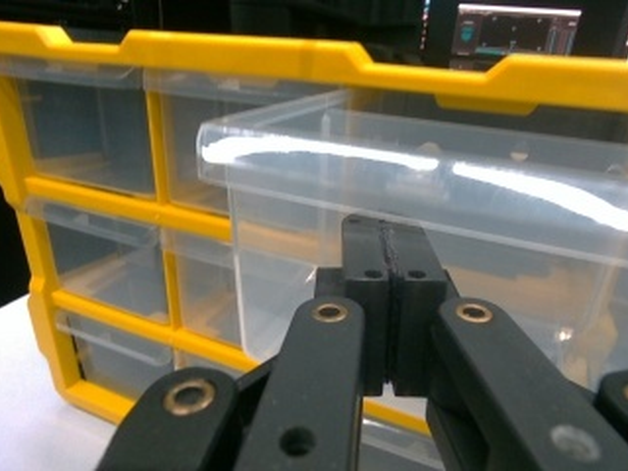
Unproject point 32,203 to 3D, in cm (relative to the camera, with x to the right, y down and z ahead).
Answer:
(-20.4, -2.3, 32.1)

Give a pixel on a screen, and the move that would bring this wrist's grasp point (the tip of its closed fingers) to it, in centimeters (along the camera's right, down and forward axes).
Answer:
(517, 30), offset (61.1, -64.2, 115.7)

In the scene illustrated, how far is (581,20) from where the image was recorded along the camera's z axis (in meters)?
1.156

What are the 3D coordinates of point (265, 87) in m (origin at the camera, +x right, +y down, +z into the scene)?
(-0.023, -0.072, 0.210)

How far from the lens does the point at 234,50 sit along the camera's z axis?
20.9 centimetres

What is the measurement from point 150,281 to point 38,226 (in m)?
0.103

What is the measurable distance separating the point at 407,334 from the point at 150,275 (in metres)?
0.260

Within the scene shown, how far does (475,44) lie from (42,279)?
1.400 metres

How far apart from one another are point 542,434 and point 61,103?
344 mm

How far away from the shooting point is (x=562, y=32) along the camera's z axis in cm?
120.6

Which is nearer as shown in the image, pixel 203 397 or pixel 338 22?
pixel 203 397

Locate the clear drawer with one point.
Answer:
(517,185)

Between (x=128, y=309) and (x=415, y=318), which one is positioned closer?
(x=415, y=318)

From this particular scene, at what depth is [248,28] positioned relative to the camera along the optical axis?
4.491ft

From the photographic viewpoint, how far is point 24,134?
1.025 ft

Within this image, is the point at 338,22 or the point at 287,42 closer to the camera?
the point at 287,42

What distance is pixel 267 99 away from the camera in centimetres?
21.1

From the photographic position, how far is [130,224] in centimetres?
28.9

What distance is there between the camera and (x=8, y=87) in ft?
0.980
